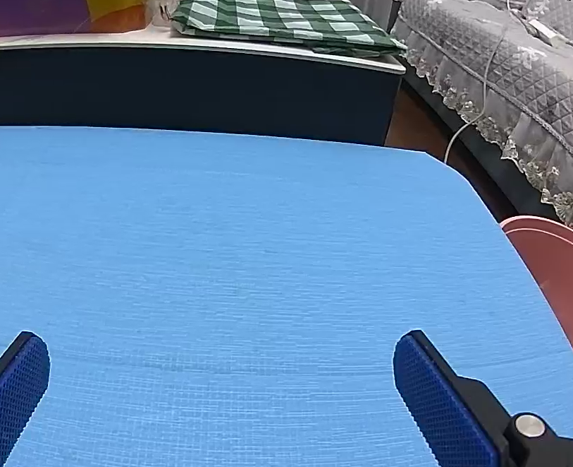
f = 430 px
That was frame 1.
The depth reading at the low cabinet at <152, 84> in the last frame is 0.420 m.
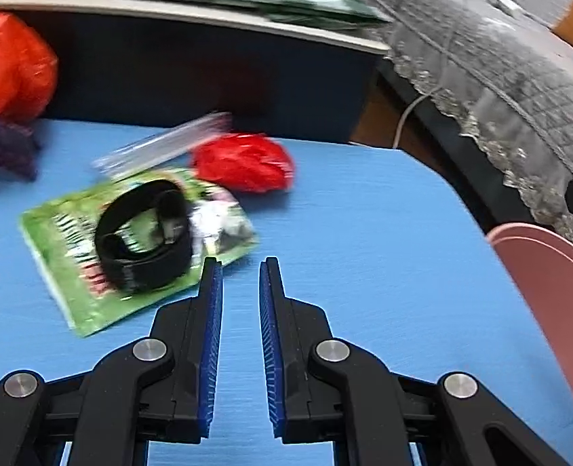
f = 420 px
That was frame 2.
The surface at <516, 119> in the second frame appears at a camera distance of 0.750 m.
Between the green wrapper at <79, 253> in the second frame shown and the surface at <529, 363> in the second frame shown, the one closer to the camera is the green wrapper at <79, 253> in the second frame shown.
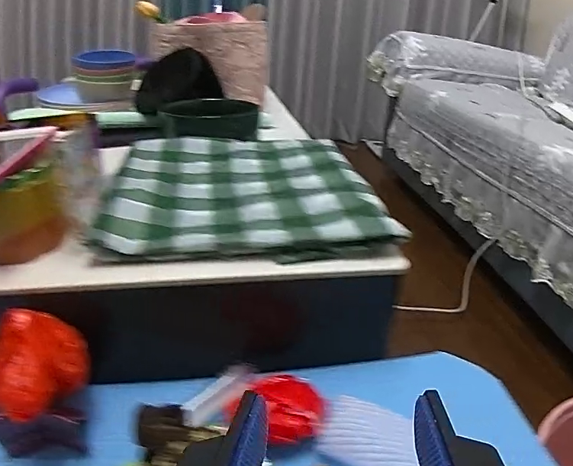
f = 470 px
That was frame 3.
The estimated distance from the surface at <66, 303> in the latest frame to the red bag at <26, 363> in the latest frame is 0.068 m.
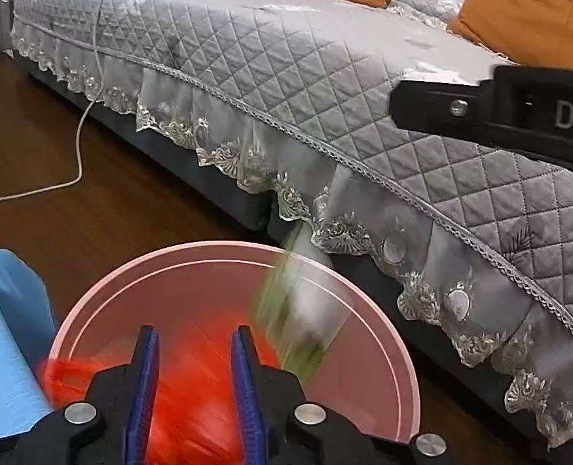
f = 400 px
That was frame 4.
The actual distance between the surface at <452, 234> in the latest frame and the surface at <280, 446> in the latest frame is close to 0.420 m.
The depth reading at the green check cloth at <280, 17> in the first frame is 0.512 m.
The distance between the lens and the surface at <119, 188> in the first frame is 0.362 m.
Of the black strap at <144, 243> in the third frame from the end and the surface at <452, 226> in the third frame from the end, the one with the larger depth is the surface at <452, 226> in the third frame from the end.
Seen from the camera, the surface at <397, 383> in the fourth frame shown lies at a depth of 0.276 m.
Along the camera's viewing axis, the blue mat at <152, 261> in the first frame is 0.305 m out.
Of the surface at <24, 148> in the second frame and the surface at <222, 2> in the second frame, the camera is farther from the surface at <222, 2> in the second frame.
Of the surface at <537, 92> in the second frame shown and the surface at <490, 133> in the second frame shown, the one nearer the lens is the surface at <537, 92> in the second frame shown.
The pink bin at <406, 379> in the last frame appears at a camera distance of 0.267 m.
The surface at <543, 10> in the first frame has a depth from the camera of 1.504 m.
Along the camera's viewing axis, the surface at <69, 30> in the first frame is 0.399 m out.
